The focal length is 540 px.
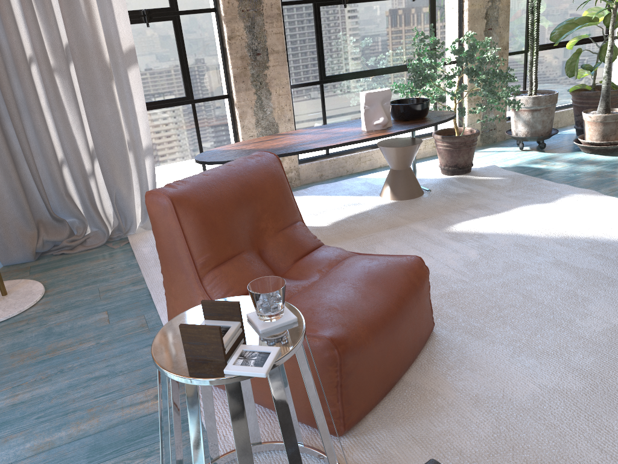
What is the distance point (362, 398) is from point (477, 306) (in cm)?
90

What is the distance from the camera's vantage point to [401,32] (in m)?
4.63

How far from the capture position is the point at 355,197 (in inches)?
161

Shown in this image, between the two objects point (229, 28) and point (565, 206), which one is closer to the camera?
point (565, 206)

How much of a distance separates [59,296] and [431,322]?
6.69 ft

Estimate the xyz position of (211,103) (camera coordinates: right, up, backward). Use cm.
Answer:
(-75, 99, -413)

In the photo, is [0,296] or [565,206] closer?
[0,296]

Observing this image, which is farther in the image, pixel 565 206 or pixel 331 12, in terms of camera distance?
pixel 331 12

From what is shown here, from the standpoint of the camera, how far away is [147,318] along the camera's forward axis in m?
2.63

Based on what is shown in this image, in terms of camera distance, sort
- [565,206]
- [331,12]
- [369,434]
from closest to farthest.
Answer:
[369,434] < [565,206] < [331,12]

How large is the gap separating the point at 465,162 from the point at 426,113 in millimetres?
631

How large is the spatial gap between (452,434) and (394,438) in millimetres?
184

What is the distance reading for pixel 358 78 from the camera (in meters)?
4.59

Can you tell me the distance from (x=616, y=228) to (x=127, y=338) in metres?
2.71

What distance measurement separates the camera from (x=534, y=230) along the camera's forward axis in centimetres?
313

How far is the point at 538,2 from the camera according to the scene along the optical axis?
176 inches

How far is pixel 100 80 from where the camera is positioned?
3458 mm

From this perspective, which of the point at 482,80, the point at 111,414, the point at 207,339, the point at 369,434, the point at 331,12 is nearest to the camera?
the point at 207,339

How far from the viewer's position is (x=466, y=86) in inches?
159

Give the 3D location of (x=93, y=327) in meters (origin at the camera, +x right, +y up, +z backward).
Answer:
(-1.05, -0.46, -2.60)

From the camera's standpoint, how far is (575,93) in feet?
16.4

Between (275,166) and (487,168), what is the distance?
267 centimetres

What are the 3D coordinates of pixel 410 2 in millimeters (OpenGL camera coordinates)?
(866, 1967, -4583)
